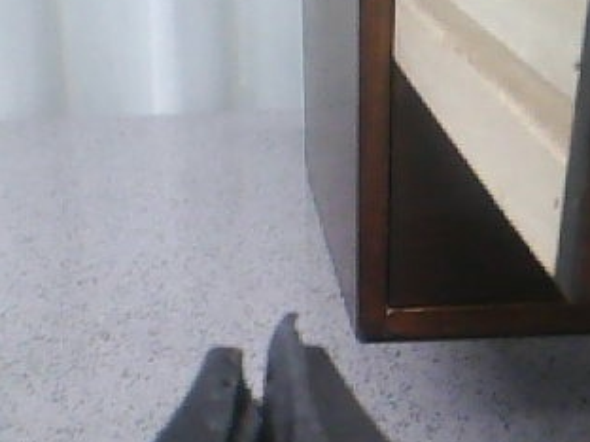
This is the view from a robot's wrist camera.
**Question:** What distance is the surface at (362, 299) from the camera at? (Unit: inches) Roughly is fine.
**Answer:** 15 in

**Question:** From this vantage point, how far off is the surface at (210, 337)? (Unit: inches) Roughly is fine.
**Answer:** 15 in

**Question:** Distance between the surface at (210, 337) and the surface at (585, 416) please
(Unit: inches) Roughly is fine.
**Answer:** 6 in

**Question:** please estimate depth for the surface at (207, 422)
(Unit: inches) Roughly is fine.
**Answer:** 4 in

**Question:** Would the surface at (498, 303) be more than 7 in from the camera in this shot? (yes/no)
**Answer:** yes

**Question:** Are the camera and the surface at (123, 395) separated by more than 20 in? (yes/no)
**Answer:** no

